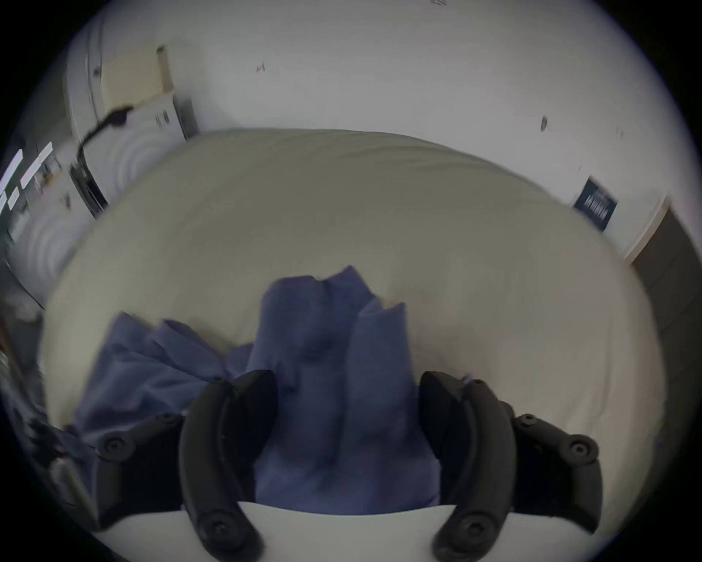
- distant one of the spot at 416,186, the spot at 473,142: the spot at 473,142
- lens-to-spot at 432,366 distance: 5.9 inches
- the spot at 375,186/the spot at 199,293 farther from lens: the spot at 375,186
